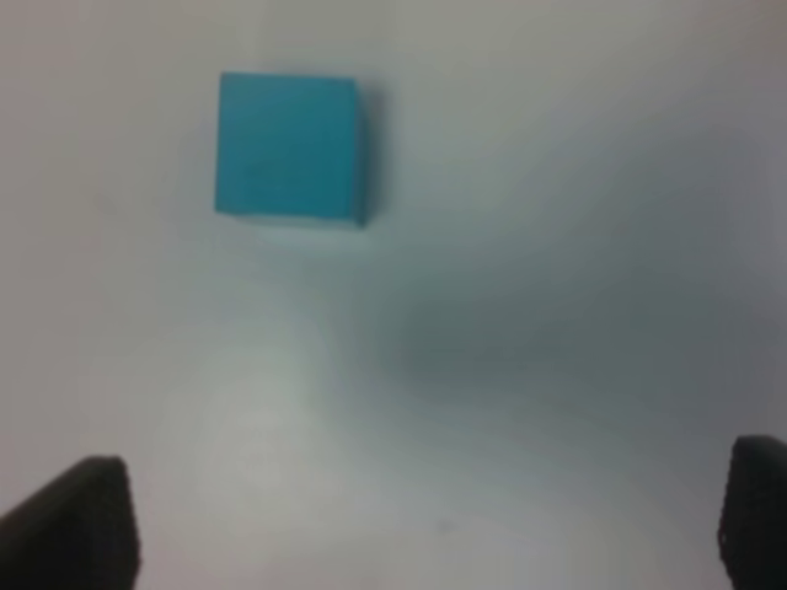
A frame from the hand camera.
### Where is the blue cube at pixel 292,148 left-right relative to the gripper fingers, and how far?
3.3cm left

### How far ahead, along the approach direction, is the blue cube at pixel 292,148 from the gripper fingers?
11.4cm

